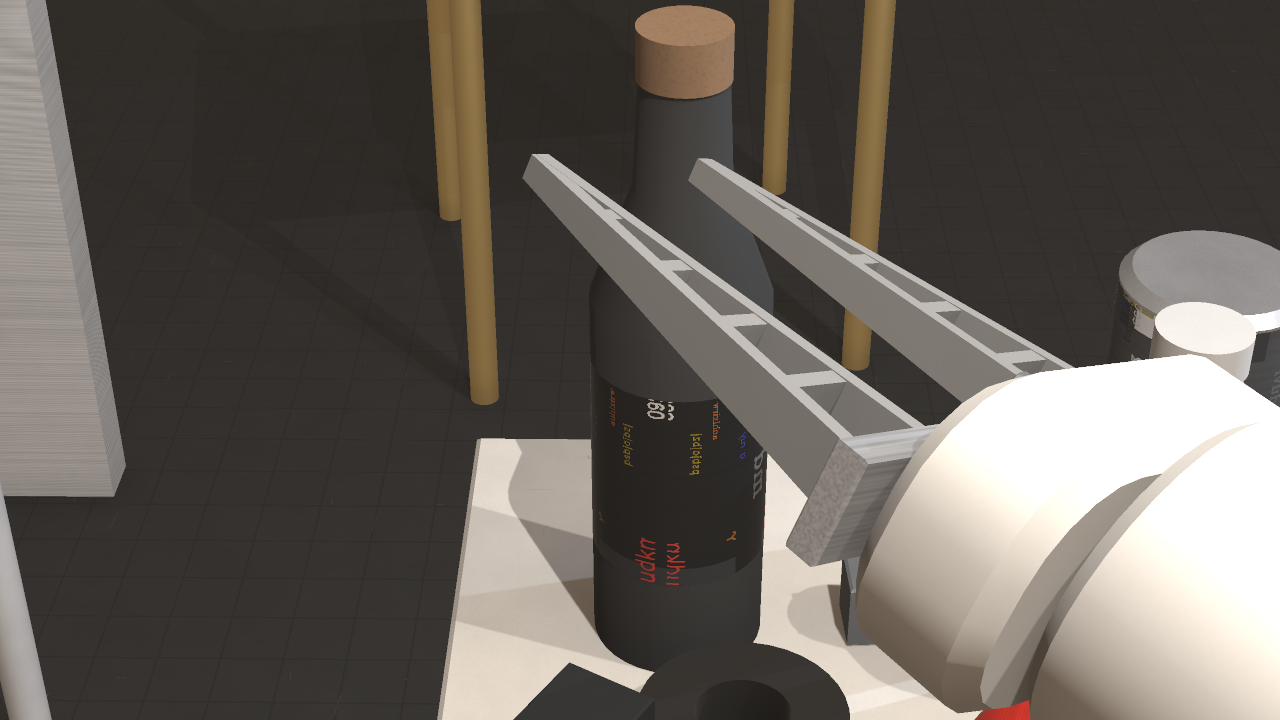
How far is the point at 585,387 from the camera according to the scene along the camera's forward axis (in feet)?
6.615

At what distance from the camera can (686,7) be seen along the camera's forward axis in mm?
612

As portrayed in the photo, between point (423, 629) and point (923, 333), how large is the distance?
1400mm

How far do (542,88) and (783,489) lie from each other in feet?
6.105

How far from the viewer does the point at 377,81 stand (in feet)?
8.587

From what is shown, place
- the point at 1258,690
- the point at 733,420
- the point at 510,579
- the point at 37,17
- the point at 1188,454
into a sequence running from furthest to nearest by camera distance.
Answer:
the point at 37,17 → the point at 510,579 → the point at 733,420 → the point at 1188,454 → the point at 1258,690

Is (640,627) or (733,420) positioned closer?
(733,420)

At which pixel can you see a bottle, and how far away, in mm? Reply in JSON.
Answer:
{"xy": [652, 401], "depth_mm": 641}

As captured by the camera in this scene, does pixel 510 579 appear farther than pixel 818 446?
Yes

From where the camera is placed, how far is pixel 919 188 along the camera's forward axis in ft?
7.776

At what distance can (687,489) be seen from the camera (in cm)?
65.8

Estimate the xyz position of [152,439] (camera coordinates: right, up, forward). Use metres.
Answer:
(-0.471, -0.077, 1.941)

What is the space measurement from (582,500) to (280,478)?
1147 mm

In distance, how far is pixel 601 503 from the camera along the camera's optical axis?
68.1cm

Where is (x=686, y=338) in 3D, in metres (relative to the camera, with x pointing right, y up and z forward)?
(0.007, 0.003, 0.310)

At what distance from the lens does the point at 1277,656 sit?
0.257 metres

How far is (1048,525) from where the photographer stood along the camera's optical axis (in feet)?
0.870

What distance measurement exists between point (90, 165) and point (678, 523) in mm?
1901
